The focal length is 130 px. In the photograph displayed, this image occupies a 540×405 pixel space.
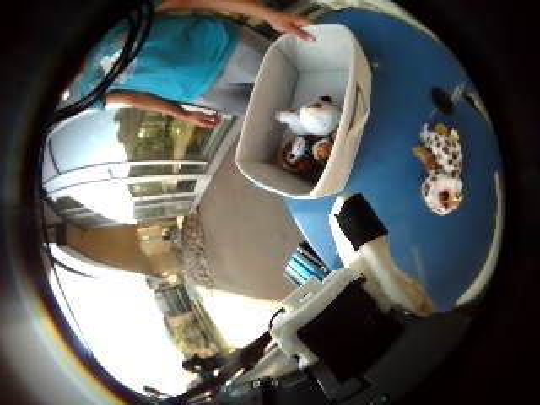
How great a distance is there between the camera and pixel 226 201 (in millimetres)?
2306

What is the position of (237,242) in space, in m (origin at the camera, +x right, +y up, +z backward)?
(-0.559, -0.790, -2.198)

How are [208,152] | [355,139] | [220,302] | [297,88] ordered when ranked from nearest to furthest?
[355,139]
[297,88]
[208,152]
[220,302]

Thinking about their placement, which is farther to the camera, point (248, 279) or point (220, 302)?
point (220, 302)

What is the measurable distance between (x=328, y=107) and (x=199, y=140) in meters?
2.450

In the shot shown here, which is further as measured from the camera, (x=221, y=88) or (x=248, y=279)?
(x=248, y=279)

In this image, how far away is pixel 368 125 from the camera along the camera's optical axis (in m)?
0.212

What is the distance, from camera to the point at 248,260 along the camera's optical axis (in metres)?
1.992

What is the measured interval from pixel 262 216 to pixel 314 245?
131.7 cm

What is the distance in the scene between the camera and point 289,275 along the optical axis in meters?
0.482

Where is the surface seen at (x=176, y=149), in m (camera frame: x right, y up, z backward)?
(-1.664, 0.893, -1.906)

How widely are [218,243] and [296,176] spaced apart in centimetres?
311.7

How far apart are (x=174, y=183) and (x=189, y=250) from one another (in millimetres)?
3501

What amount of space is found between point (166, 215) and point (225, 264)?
2.536 m

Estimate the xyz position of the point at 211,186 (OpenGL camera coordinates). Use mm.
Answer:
(-1298, 278, -2789)

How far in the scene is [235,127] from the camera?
1.705 meters

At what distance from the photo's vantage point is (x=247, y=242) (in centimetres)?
196.2

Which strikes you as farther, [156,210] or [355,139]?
[156,210]

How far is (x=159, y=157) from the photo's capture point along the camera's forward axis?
1.694 meters

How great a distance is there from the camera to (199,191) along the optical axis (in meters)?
3.031

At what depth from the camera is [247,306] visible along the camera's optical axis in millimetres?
2269

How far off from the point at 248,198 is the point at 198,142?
1.453 metres

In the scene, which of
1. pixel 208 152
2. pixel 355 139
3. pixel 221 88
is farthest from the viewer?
pixel 208 152
